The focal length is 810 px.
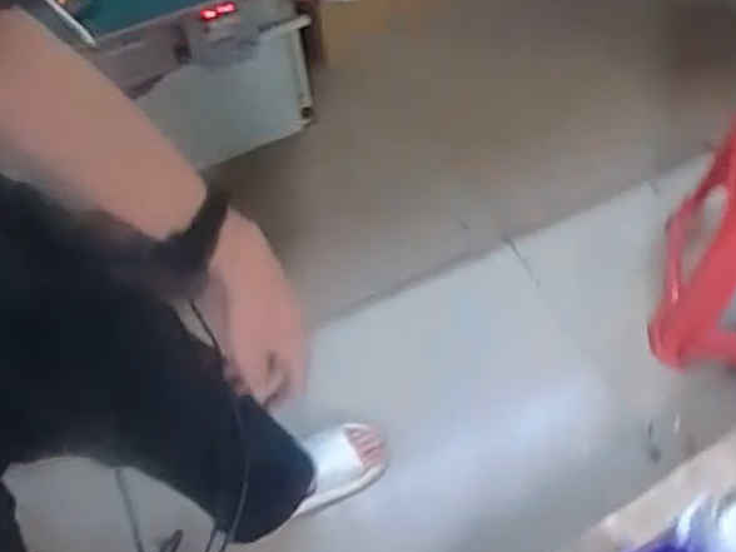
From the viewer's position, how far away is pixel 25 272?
1.690ft

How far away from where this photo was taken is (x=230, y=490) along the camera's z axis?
3.401 feet

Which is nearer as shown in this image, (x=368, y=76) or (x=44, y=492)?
(x=44, y=492)

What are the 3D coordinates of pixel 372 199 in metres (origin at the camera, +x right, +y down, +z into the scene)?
(0.011, -0.153, 1.597)

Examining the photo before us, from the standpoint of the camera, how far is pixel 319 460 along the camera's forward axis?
1.278 m

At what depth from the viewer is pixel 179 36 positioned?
1.223 metres

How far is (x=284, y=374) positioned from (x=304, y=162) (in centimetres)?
100.9

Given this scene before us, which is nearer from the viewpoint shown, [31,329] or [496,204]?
[31,329]

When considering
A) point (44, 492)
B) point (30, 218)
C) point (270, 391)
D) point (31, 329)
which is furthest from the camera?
point (44, 492)

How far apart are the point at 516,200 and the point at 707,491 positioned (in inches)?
26.41

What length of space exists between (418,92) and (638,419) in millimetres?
765

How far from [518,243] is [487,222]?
75 millimetres

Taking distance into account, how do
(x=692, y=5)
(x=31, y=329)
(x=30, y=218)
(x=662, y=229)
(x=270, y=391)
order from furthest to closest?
(x=692, y=5)
(x=662, y=229)
(x=270, y=391)
(x=31, y=329)
(x=30, y=218)

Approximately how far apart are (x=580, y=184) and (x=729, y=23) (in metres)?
0.729

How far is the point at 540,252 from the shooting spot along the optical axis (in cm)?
155.8

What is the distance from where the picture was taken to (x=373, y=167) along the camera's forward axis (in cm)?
161.1

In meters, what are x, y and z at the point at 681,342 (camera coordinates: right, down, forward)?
(0.527, 0.111, 1.319)

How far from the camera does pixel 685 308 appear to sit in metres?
1.283

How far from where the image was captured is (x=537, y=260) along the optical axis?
5.090ft

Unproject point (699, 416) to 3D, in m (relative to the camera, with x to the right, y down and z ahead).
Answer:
(0.563, 0.238, 1.340)

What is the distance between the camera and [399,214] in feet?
5.233

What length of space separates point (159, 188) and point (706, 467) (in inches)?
38.48

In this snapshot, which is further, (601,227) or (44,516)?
(601,227)
